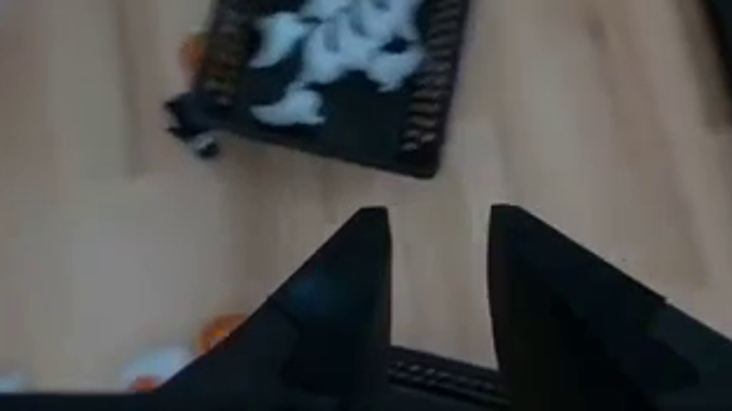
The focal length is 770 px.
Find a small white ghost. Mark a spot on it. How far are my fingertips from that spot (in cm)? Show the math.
Where the fingertips would meet: pixel (437, 234), depth ≈ 10.9 cm
Small white ghost: pixel (284, 29), depth ≈ 37.9 cm
Forward = object depth − fingertip depth = 37.9 − 10.9 = 27.0 cm
Right of the fingertips ≈ -4.9 cm
Down from the fingertips ≈ -5.5 cm
Distance = √(forward² + right² + down²) = √(27.0² + (-4.9)² + (-5.5)²) = 28.0 cm
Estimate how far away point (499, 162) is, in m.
0.387
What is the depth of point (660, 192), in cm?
39.2
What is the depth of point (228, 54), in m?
0.348
